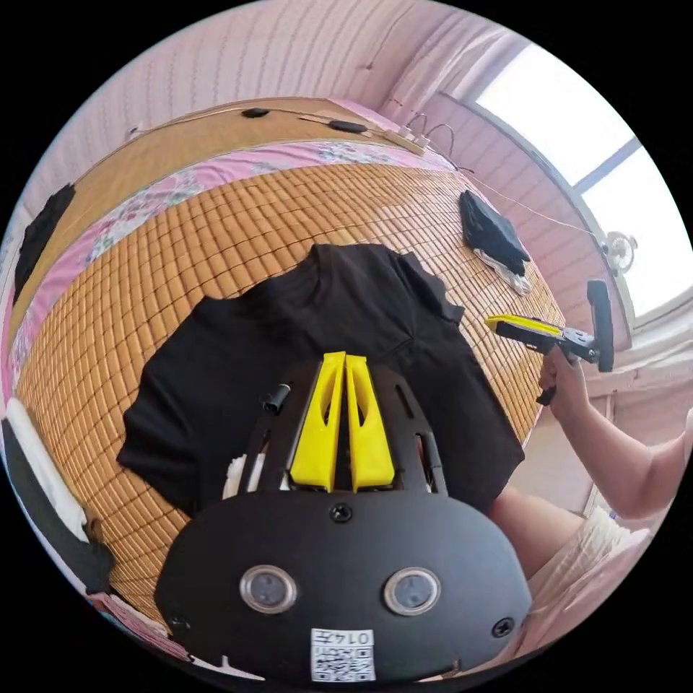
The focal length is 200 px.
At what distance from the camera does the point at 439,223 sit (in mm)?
559

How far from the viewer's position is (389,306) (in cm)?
39.3

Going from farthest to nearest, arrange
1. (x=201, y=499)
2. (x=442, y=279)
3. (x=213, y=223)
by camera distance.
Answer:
1. (x=442, y=279)
2. (x=213, y=223)
3. (x=201, y=499)

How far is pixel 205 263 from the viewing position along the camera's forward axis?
30.4 cm

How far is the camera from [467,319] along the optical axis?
1.529 ft

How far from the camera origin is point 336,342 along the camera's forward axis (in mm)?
339

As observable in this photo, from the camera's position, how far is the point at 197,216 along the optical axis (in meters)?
0.320

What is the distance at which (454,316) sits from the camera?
0.435 m

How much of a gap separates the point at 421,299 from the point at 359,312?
155 mm

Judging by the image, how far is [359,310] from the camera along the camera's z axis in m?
0.370

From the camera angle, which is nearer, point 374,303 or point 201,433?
point 201,433

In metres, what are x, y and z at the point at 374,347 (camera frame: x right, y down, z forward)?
(0.041, -0.008, 0.359)

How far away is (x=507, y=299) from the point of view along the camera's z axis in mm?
567

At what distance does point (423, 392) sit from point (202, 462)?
38.7cm

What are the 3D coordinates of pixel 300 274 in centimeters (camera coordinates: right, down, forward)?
(-9.3, -14.3, 35.2)

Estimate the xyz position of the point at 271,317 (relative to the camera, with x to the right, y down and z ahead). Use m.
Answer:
(-0.130, -0.056, 0.316)

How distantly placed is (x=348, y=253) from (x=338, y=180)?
31.3 centimetres

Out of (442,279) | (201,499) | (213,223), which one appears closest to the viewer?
(201,499)

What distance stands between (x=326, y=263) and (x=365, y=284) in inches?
3.43

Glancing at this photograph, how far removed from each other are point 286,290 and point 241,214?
0.239 metres

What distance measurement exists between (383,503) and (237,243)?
17.76 inches

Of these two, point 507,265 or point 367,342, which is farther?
point 507,265

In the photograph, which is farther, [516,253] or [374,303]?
[516,253]
